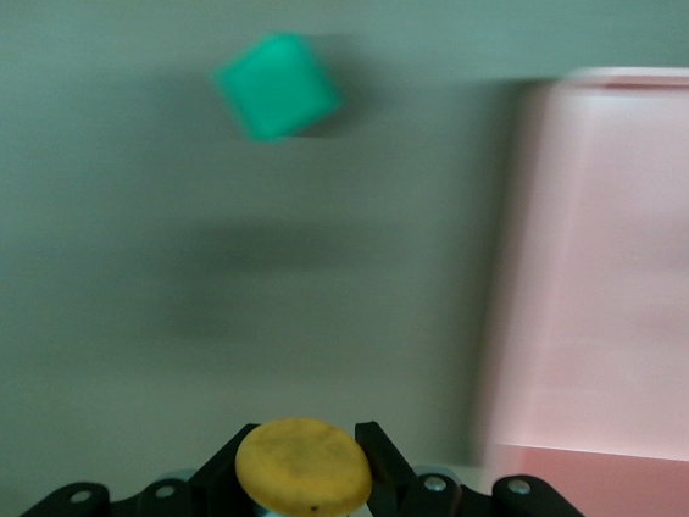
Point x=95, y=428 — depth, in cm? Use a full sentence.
The distance between the lens and point x=95, y=428 is 48 centimetres.

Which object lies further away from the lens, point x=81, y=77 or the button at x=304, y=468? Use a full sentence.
Depth comparison of point x=81, y=77 and the button at x=304, y=468: the farther is point x=81, y=77.

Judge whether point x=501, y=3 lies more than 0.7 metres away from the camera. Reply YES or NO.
NO

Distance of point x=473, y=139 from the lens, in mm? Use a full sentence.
The distance between the lens and point x=473, y=139 is 328 millimetres.

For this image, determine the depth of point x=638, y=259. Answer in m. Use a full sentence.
The camera is separated from point x=638, y=259 by 0.34 metres.

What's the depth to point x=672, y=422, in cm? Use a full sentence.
Point x=672, y=422 is at a depth of 39 centimetres.

